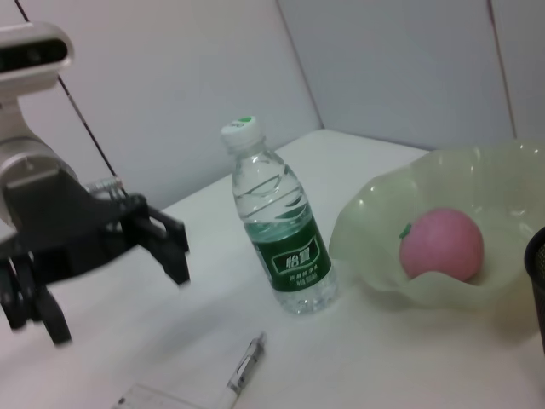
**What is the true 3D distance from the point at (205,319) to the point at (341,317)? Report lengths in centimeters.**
I'd say 14.5 cm.

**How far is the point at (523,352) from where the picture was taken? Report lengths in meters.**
The point at (523,352) sits about 0.342 m away.

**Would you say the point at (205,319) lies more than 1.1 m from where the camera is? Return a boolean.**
False

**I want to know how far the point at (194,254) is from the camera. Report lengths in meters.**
Estimated at 0.644 m.

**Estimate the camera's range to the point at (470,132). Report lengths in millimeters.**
It's roughly 587 mm from the lens.

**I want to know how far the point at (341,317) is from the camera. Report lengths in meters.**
Maybe 0.437 m.

